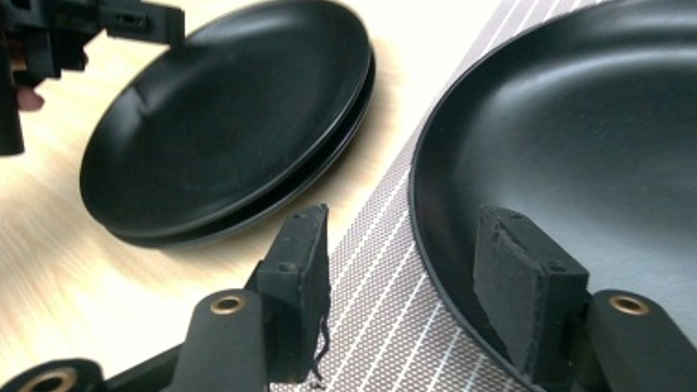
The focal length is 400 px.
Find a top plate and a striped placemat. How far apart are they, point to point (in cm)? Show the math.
Top plate: pixel (235, 104), depth ≈ 29.6 cm
Striped placemat: pixel (413, 376), depth ≈ 16.4 cm
Difference in the image plane ≈ 18.6 cm
Depth difference = 29.6 − 16.4 = 13.2 cm
Total distance = √(difference in the image plane² + depth difference²) = √(18.6² + 13.2²) = 22.8 cm
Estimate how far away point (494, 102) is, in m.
0.21
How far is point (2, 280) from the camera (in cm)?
29.3
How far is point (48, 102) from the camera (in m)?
0.45
